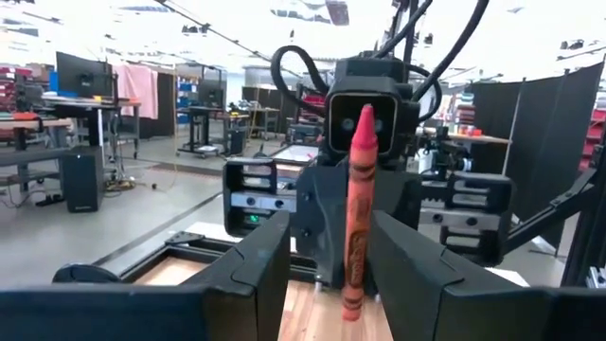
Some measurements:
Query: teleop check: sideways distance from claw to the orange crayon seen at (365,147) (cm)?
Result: 0.9 cm to the right
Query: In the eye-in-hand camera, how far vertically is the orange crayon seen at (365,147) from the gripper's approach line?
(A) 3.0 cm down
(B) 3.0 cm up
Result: (B)
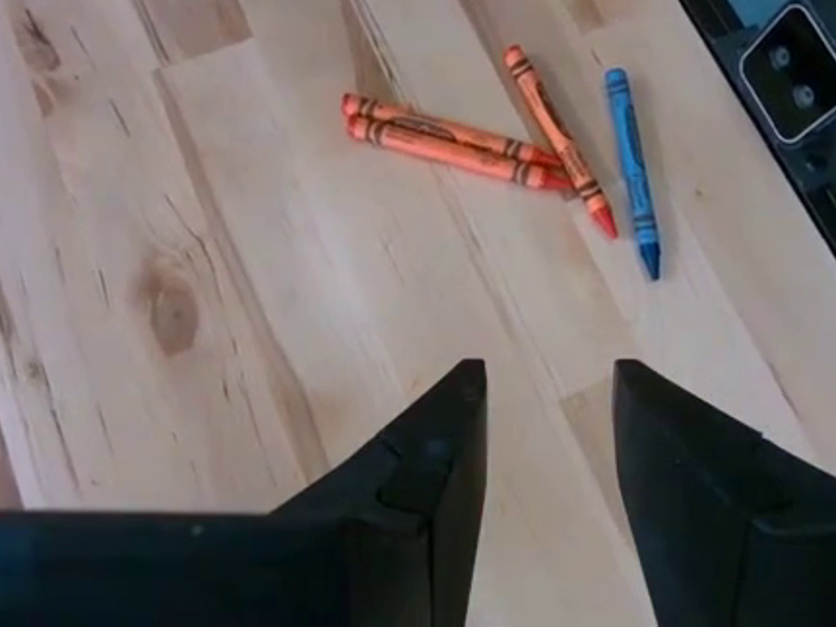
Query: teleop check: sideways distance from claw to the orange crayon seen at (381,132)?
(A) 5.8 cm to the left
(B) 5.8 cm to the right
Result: (A)
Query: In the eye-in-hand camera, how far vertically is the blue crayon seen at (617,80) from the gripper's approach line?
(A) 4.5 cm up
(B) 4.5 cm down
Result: (A)
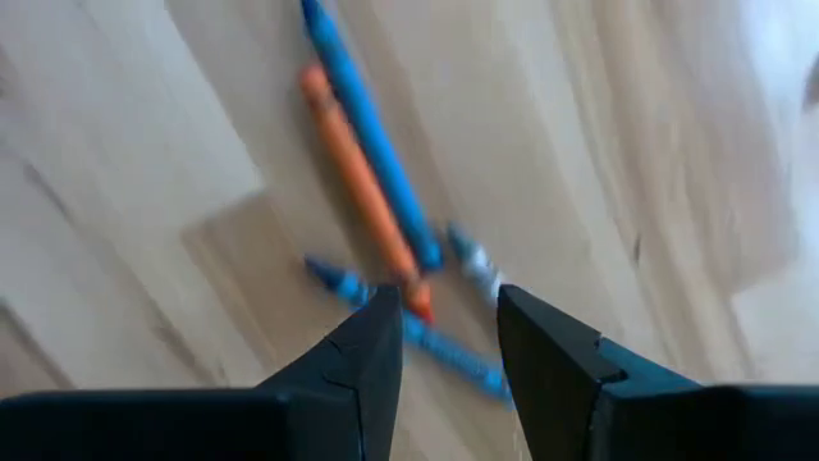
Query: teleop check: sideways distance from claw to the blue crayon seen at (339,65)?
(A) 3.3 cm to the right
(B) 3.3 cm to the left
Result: (B)
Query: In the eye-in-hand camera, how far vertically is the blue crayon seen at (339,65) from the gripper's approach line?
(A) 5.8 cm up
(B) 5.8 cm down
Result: (A)
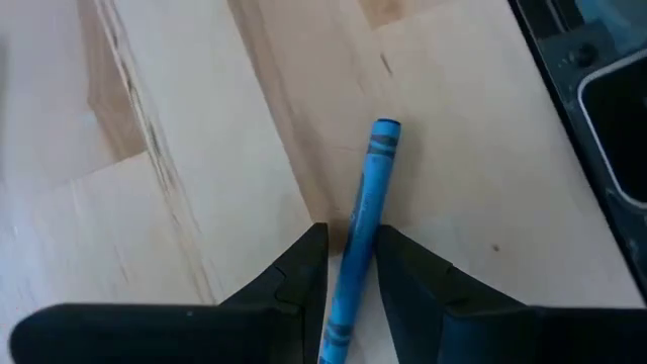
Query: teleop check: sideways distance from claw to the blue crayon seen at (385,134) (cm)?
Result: 0.6 cm to the right
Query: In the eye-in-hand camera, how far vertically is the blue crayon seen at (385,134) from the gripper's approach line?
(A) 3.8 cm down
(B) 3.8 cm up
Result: (B)
